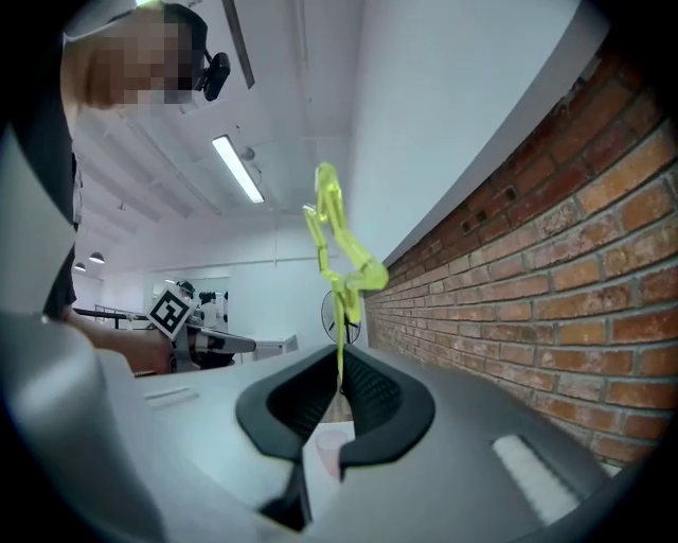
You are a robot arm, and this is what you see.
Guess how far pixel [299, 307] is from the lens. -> It's roughly 274 centimetres from the lens.
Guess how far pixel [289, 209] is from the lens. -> It's roughly 309 centimetres from the lens.
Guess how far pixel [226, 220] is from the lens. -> It's roughly 314 centimetres from the lens.
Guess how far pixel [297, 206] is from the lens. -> It's roughly 302 centimetres from the lens.
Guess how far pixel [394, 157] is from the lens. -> It's roughly 64 centimetres from the lens.
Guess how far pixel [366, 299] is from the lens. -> It's roughly 245 centimetres from the lens.
